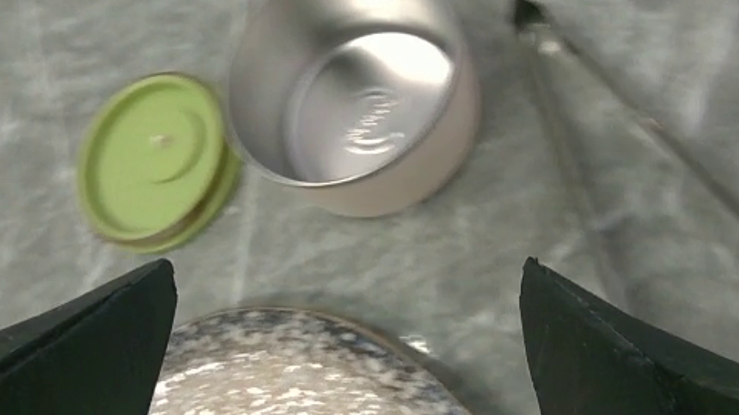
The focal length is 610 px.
Align with the plate seen at (303, 391): left or right? Reply in plain English.
The lateral correction needed for the plate seen at (303, 391) is to the left.
Is the green lid seen at (157, 168) positioned less than 500 mm from the arm's fingertips?
yes
How far forward is the plate seen at (303, 391), measured from the fingertips along where the gripper points? Reply in plain English.
The along-axis distance from the fingertips to the plate seen at (303, 391) works out to 36 mm.
